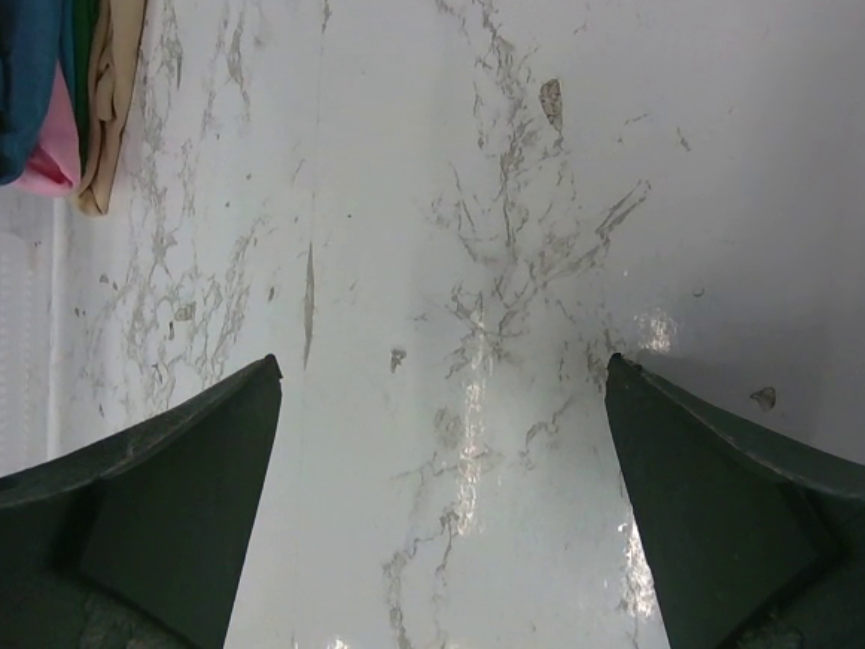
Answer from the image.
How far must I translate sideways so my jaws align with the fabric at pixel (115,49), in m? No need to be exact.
0.21m left.
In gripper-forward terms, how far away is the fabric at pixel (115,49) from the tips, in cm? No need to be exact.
27cm.
